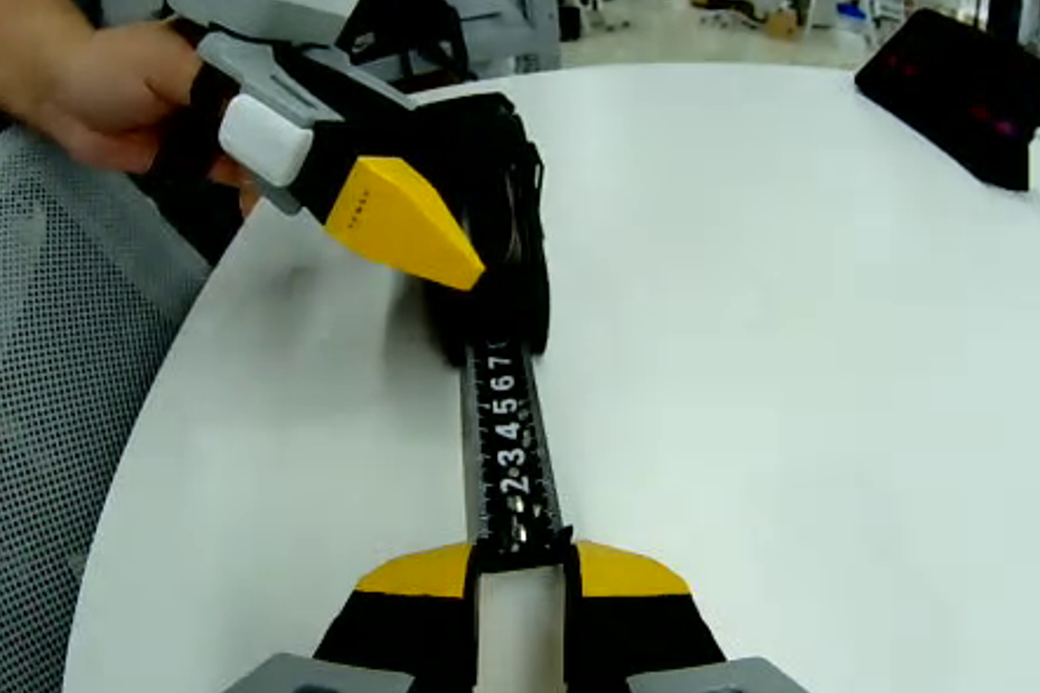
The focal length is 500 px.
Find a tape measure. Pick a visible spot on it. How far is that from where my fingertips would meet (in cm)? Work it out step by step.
Where the fingertips would meet: pixel (539, 524), depth ≈ 12.5 cm
Tape measure: pixel (520, 532), depth ≈ 11.5 cm
Ahead = object depth − fingertip depth = 11.5 − 12.5 = -1.0 cm
Right of the fingertips ≈ -0.5 cm
Down from the fingertips ≈ -0.3 cm
Straight-line distance = √(ahead² + right² + down²) = √((-1.0)² + (-0.5)² + (-0.3)²) = 1.2 cm
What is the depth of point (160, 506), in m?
0.14
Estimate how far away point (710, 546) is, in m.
0.12
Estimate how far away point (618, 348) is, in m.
0.19
